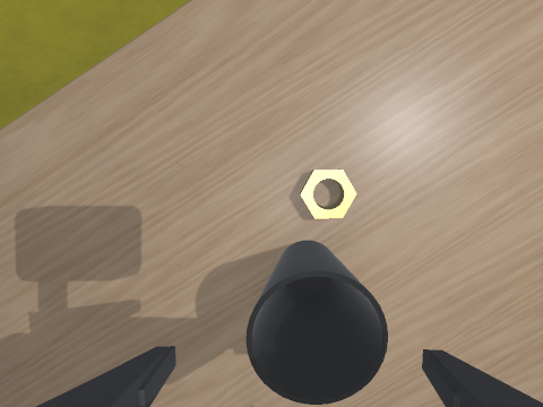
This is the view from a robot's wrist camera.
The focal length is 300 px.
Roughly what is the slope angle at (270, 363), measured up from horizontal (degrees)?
84

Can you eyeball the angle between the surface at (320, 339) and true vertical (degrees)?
6

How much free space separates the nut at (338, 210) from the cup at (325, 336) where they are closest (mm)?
20

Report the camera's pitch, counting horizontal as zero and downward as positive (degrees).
82

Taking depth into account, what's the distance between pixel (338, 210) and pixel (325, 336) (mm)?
92

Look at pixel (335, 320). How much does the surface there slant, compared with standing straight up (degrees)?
6

